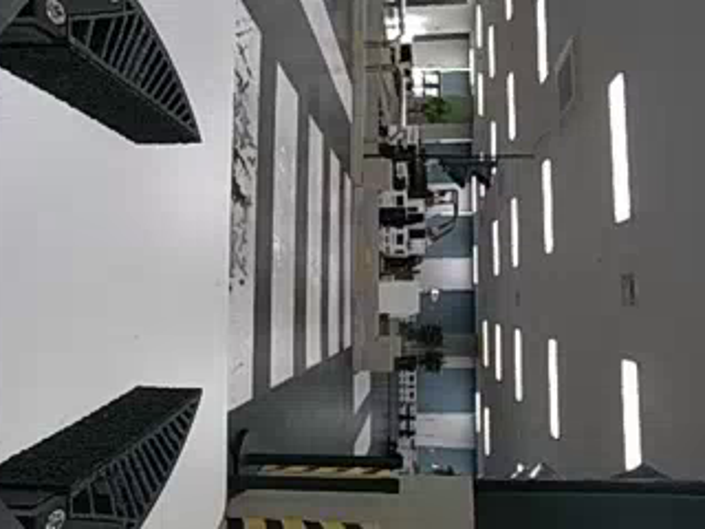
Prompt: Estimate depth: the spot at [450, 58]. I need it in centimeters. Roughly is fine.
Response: That's 1055 centimeters.

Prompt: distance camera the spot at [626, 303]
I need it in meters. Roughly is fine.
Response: 3.88 meters or so.

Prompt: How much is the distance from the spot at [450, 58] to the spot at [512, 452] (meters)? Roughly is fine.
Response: The distance is about 8.31 meters.

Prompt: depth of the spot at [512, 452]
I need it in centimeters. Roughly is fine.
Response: About 865 centimeters.

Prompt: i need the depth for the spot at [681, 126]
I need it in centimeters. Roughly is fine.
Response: It's 304 centimeters away.

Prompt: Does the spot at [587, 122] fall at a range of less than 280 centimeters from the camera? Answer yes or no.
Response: No

